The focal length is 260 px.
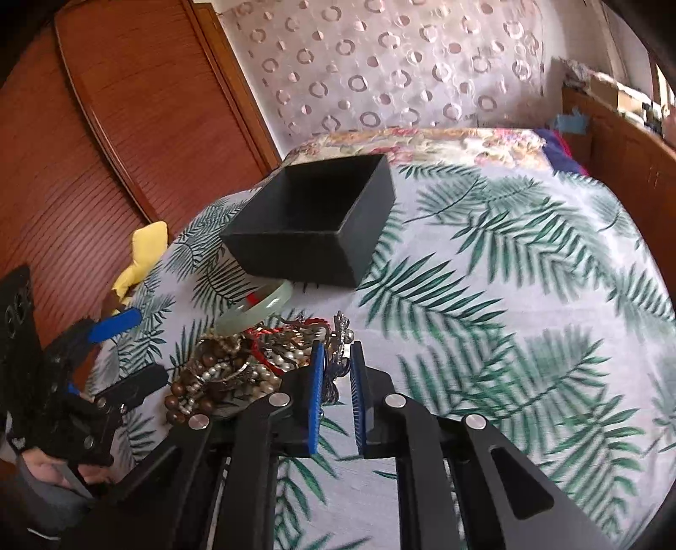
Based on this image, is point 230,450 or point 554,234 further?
point 554,234

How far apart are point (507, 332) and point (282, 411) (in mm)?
143

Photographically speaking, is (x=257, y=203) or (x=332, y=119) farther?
(x=332, y=119)

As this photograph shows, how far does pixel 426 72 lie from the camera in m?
1.31

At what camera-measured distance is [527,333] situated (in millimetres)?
133

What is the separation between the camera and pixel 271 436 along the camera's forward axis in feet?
0.21

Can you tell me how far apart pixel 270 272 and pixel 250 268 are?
2.5 centimetres

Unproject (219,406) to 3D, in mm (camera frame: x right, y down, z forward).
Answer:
(-89, 92, 168)

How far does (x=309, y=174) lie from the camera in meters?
0.27

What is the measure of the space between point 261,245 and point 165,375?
0.12m

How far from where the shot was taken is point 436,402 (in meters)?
0.13

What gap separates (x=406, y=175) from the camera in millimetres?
298

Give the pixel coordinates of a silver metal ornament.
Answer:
[340, 334]

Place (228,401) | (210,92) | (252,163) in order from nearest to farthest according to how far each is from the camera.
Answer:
(228,401) → (210,92) → (252,163)

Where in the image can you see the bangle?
(257, 313)

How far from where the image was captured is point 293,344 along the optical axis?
17.6cm

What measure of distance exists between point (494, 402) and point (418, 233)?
15.6 centimetres

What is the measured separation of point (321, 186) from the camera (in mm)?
276

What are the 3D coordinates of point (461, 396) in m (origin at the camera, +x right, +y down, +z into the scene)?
(0.071, 0.063, 0.127)

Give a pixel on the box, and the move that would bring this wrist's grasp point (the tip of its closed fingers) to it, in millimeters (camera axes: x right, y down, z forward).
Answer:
[312,220], offset (-29, -111, 164)
